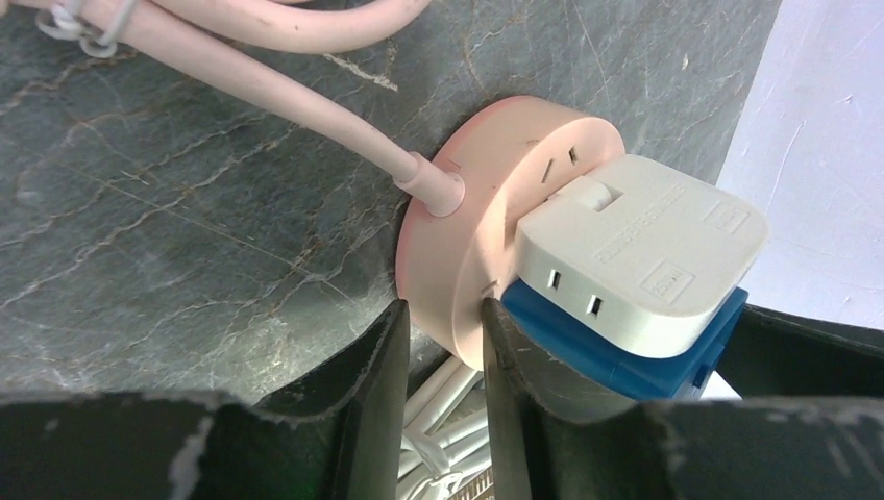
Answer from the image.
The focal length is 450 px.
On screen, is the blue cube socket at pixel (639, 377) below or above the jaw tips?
In the image, the blue cube socket at pixel (639, 377) is below the jaw tips.
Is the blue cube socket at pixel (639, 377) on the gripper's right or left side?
I'd say right.
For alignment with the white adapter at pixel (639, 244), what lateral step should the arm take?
Something like 5.6 cm to the right.
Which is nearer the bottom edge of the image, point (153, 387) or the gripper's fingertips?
Point (153, 387) is closer to the bottom edge than the gripper's fingertips.
